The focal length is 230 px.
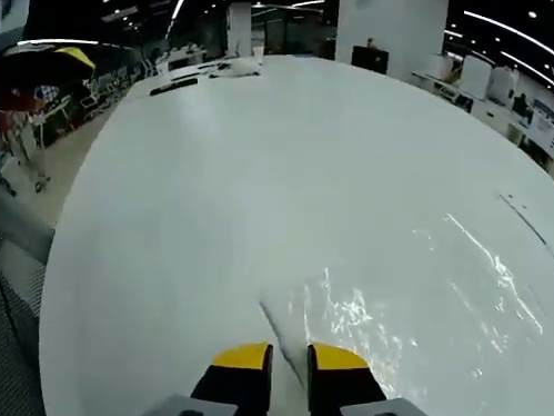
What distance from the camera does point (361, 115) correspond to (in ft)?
1.373

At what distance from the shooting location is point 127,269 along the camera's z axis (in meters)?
0.159

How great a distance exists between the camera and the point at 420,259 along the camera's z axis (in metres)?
0.162

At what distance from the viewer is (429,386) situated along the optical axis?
88mm

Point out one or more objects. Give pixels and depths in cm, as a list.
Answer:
- bag (398, 301): 13.6 cm

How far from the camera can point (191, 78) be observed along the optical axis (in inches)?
30.77

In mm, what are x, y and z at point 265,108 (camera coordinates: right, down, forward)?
(-23, -194, 428)

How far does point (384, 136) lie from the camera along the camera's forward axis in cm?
34.3

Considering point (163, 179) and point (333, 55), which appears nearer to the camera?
point (163, 179)

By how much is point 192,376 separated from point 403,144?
39.3 cm

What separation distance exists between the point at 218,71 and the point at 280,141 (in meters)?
0.753

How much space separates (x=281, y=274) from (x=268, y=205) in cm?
7.4

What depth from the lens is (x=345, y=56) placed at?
2.273 metres

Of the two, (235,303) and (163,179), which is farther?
(163,179)

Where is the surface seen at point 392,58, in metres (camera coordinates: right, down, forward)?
(1.150, -1.582, 1.842)

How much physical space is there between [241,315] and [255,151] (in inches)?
8.16

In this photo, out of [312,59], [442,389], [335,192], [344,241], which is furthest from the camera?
[312,59]

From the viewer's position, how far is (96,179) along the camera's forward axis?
26.8cm
